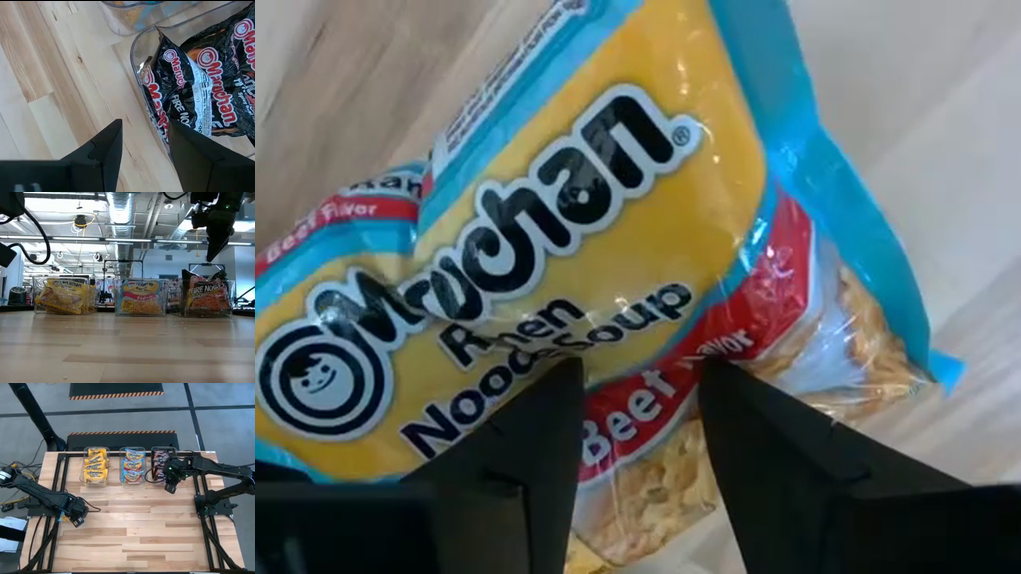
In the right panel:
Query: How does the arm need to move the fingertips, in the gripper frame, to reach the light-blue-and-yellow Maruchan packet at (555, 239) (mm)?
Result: 16 millimetres left, 36 millimetres up and 20 millimetres back, relative to the hand.
